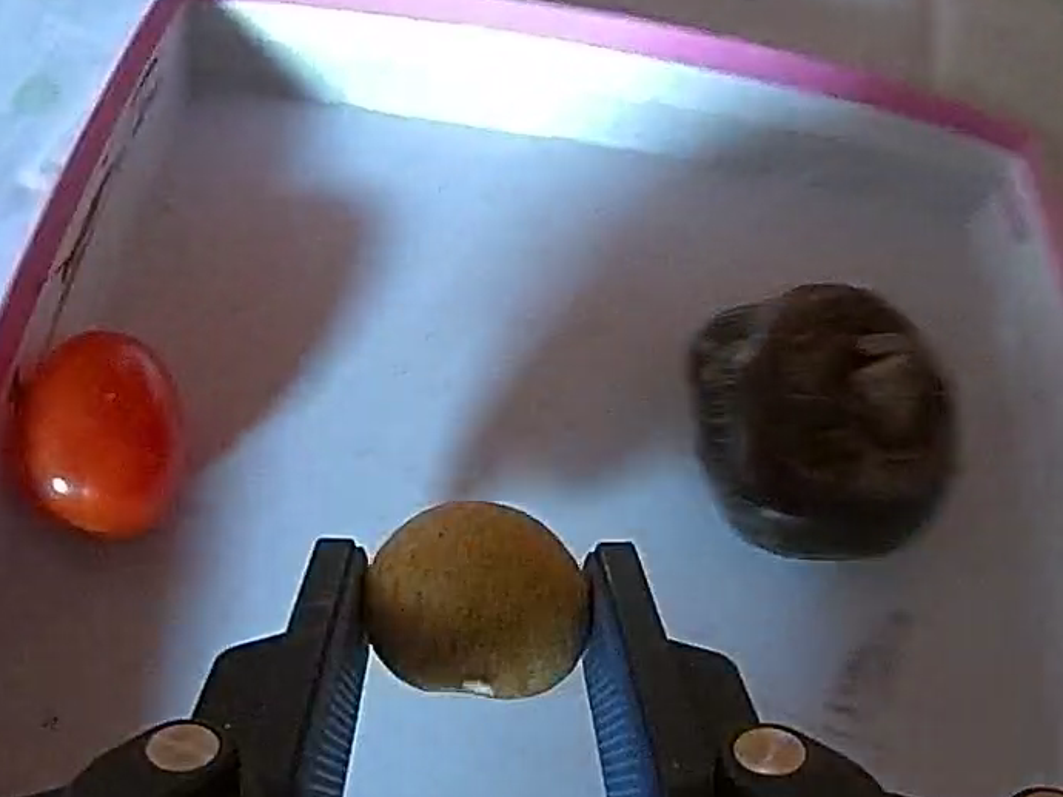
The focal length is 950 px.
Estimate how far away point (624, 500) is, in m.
0.15
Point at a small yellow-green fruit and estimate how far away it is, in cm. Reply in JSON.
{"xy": [473, 595], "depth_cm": 10.3}
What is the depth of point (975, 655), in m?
0.14
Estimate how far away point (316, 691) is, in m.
0.09
